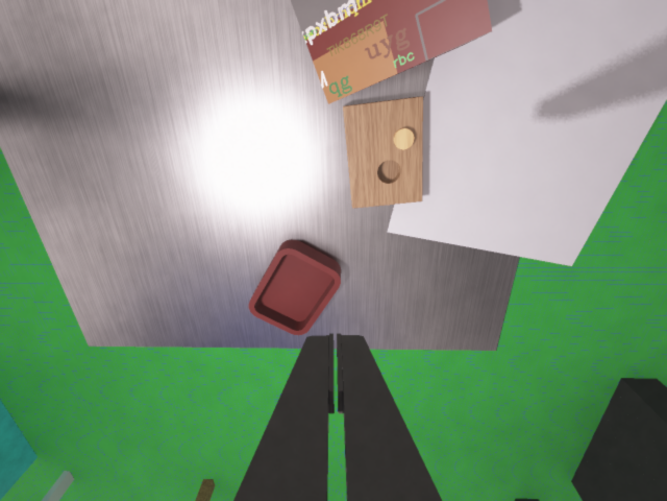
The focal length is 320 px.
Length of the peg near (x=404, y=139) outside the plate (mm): 7
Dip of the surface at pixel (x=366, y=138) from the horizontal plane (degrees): 0
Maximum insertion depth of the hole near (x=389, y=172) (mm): 12
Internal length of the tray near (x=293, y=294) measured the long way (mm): 89
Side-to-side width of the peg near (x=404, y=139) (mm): 18
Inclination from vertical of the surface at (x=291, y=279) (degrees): 90
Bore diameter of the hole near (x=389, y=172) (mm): 22
